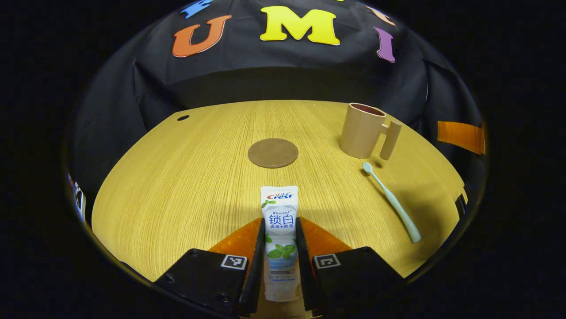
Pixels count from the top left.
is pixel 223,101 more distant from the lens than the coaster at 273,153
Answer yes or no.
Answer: yes
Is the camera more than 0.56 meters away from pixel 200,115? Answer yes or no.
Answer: no
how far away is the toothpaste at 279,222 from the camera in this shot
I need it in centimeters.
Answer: about 12.9 centimeters
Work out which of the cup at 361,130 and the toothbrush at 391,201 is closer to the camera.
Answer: the toothbrush
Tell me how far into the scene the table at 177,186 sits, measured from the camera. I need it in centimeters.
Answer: about 17.6 centimeters
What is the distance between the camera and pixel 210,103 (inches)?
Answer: about 19.6 inches
